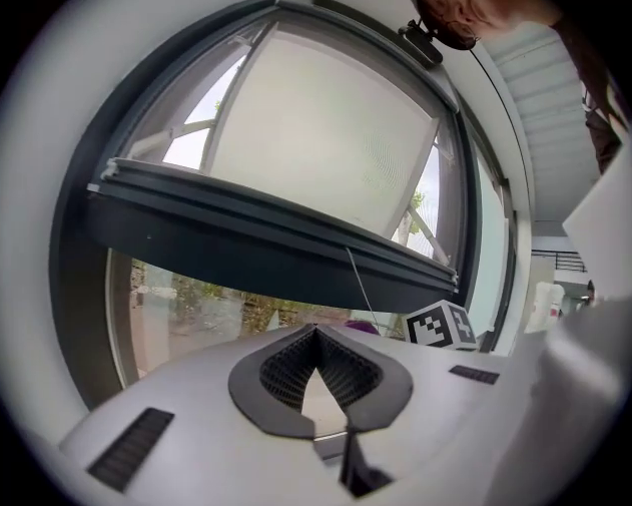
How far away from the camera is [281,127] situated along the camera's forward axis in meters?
0.40

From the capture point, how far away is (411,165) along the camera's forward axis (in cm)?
52.6

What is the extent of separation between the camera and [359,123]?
433mm

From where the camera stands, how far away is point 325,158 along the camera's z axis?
0.46 meters

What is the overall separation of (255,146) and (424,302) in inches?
25.16

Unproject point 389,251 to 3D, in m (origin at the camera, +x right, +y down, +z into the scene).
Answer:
(0.116, -0.001, 0.228)

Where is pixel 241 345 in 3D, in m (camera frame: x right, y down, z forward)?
(-0.041, 0.052, 0.072)

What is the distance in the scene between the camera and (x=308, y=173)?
47.5cm

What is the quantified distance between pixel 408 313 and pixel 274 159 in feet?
1.84

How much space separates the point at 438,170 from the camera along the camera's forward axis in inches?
18.05

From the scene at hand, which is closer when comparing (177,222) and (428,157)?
(177,222)

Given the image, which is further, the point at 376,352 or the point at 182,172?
the point at 182,172

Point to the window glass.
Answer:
(190,311)

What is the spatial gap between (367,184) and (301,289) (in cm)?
49.7

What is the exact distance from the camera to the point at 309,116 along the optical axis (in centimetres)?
39.9

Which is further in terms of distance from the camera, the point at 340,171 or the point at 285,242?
the point at 340,171

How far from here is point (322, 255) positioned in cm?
18.6

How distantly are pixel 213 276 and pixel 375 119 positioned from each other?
68.3 cm
